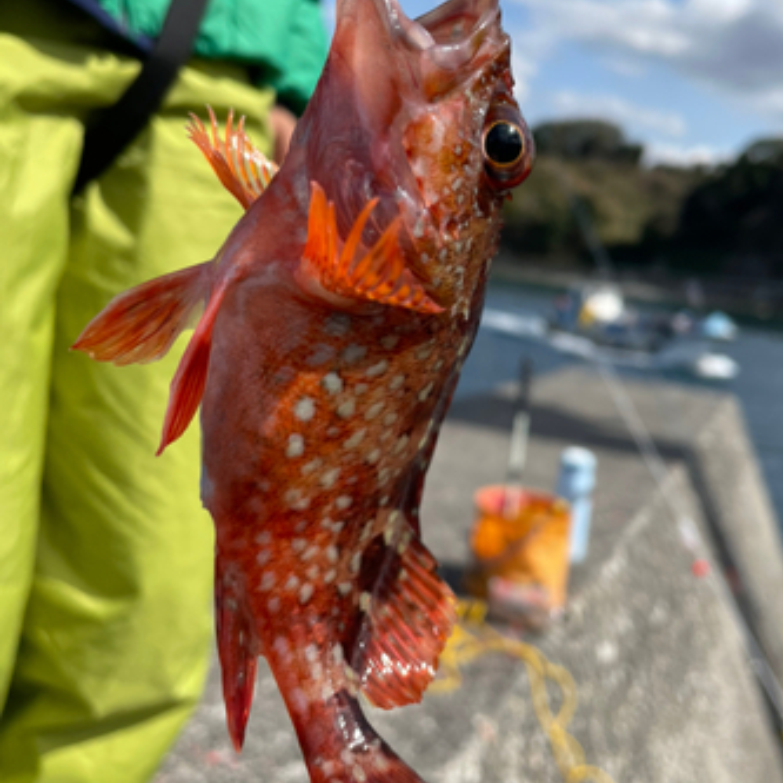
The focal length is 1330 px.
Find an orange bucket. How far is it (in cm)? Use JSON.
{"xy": [520, 544], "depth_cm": 219.7}
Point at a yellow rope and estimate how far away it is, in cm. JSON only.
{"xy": [541, 706], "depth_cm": 202.4}
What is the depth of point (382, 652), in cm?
86.2
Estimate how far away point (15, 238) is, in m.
0.969
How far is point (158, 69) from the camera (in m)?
1.004
